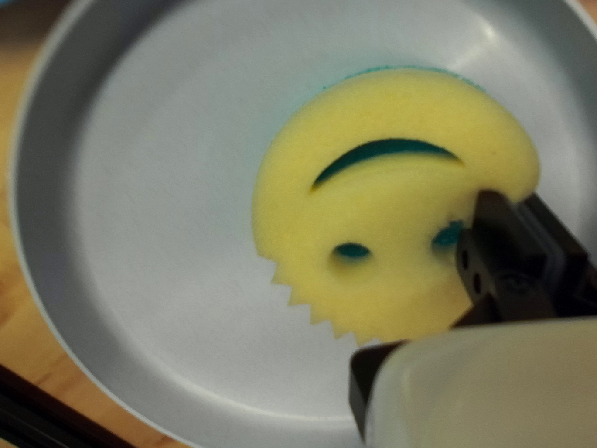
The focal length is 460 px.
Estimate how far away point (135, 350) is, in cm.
23.0
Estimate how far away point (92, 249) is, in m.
0.206
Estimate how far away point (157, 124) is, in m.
0.181
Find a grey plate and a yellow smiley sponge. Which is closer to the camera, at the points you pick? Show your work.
Grey plate: at (165, 196), depth ≈ 19.6 cm
Yellow smiley sponge: at (388, 217), depth ≈ 15.2 cm
Comparison: 15.2 < 19.6
Answer: yellow smiley sponge
